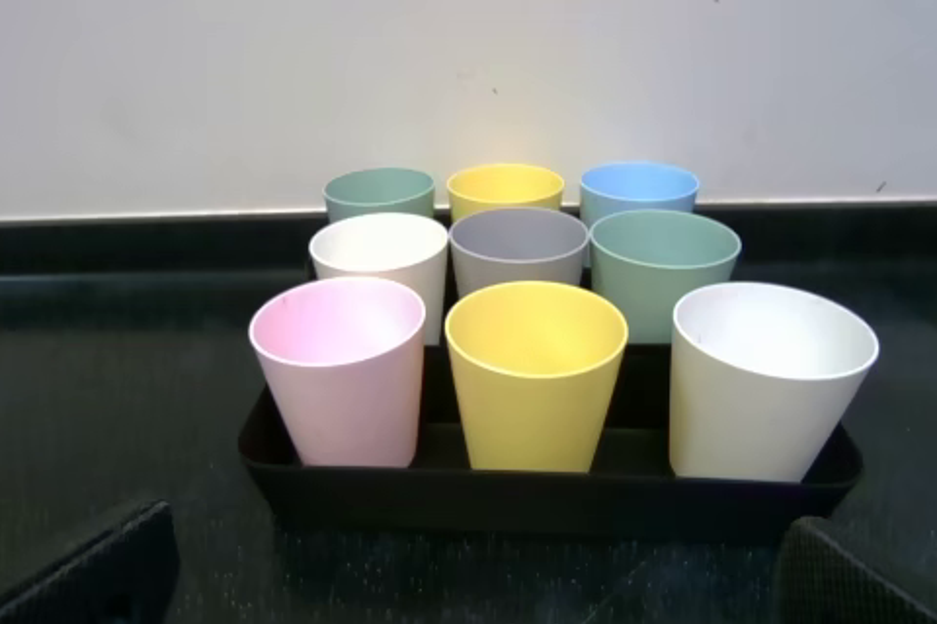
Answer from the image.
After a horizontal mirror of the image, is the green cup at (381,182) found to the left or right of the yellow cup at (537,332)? right
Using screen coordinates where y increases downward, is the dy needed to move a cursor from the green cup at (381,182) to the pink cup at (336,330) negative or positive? positive
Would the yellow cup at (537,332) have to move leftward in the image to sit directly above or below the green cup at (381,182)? yes
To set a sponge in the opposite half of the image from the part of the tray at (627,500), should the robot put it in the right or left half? left
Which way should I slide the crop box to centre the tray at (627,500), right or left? right
